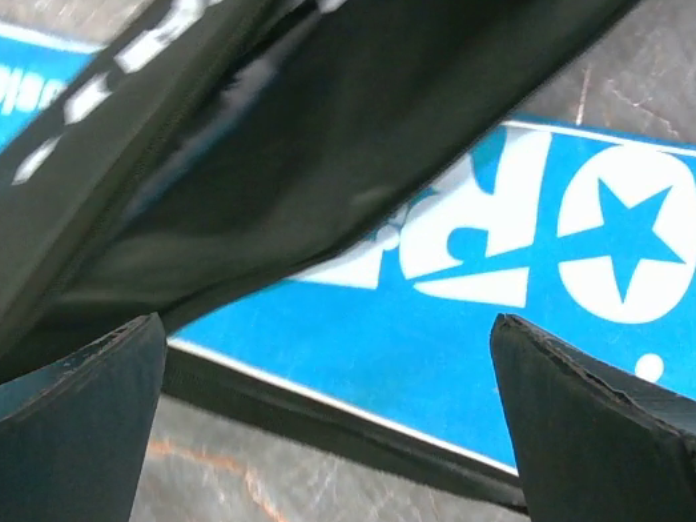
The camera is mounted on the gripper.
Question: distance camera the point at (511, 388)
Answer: ~13.6 cm

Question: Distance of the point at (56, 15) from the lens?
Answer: ~28.6 cm

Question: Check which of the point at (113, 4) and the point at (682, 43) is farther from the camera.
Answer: The point at (682, 43)

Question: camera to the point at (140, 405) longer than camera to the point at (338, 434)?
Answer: Nope

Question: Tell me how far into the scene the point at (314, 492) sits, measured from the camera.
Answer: ~33.7 cm

